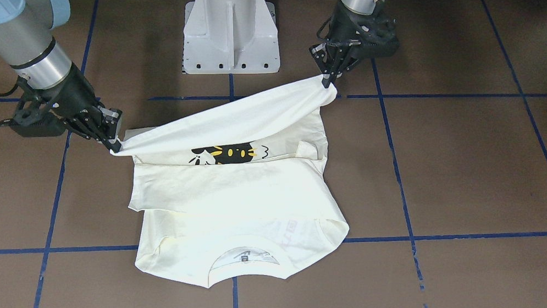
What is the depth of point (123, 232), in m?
0.837
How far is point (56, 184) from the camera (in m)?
0.875
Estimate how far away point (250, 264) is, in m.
0.813
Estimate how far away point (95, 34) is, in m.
1.067
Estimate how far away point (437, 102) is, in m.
1.021
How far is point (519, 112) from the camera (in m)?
1.019
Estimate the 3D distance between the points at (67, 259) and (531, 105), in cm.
122.5
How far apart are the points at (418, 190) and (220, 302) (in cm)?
53.3
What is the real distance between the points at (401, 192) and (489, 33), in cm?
63.7
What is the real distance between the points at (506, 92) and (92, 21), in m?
1.182
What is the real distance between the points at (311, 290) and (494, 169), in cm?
56.0
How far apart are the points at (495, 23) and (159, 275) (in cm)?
121.7
